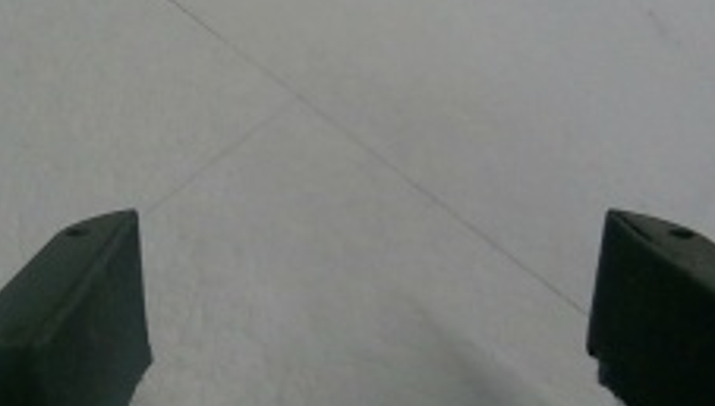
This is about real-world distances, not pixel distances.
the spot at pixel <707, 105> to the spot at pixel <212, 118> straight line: 4.7 inches.
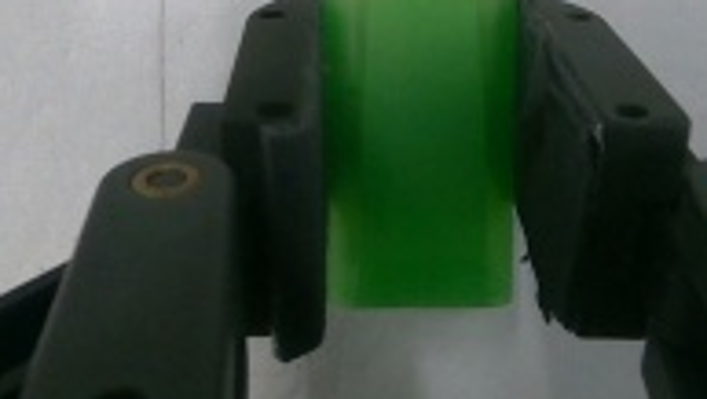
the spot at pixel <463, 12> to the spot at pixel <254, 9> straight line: 1.2 inches.
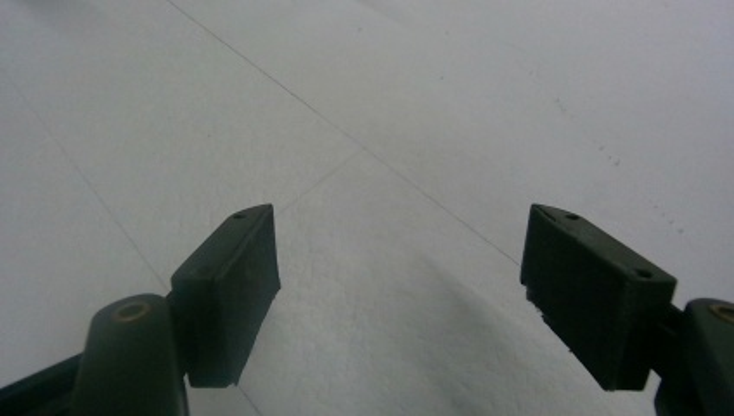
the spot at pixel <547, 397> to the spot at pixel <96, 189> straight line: 7.1 inches.
